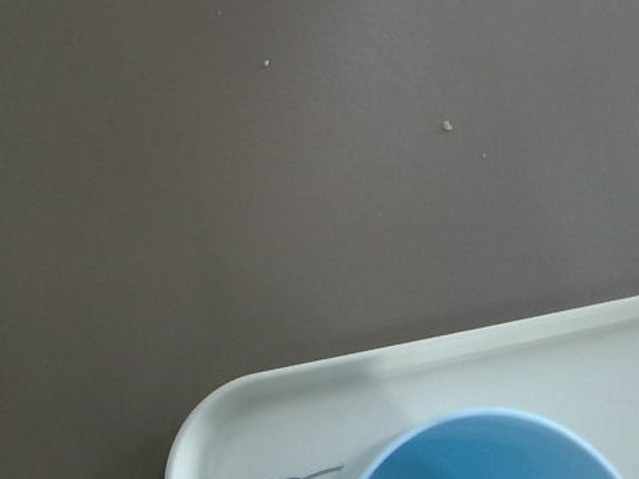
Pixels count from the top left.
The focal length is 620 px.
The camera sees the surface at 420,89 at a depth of 27 cm.
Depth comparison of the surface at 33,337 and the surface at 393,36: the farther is the surface at 393,36.
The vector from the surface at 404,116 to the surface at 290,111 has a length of 5 cm.
